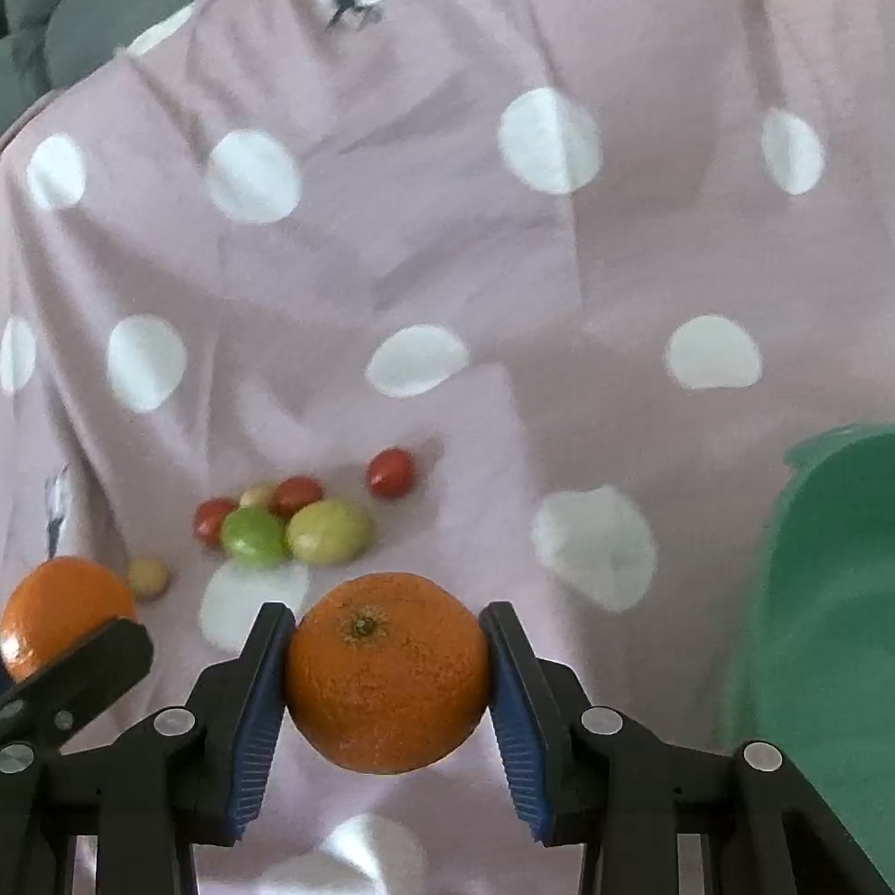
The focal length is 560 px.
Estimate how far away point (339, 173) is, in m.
0.32
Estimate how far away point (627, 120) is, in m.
0.28
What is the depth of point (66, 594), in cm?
12.9
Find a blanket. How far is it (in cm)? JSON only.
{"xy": [560, 181], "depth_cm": 31.2}
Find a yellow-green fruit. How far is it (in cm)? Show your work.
Position in the image: (334, 528)
Edge pixels: (287, 531), (375, 531)
Apparent size = 375 − 287 = 88 px
Actual size ≈ 4.6 cm
Distance from the camera = focal length × actual size ÷ apparent size = 560 × 4.6 ÷ 88 = 29.3 cm
